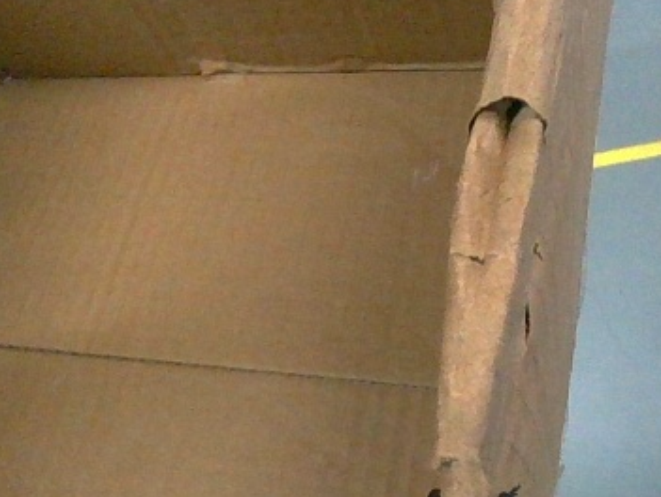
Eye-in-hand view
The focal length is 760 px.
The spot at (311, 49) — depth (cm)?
35.1 centimeters
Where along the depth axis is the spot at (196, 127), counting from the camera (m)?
0.368 meters
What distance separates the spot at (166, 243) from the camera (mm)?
338 millimeters
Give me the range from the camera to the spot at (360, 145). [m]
0.337 meters
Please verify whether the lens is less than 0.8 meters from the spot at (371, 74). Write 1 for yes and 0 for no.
1
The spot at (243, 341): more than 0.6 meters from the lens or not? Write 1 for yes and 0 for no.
0
